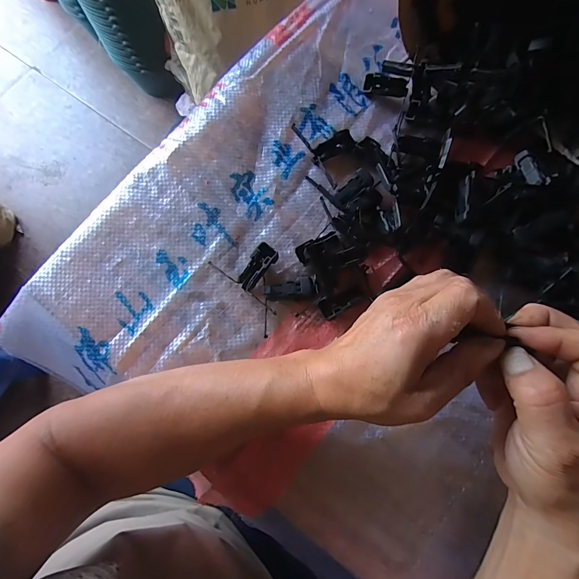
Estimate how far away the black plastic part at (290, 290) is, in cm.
31.1
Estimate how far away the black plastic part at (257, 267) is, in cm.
30.6
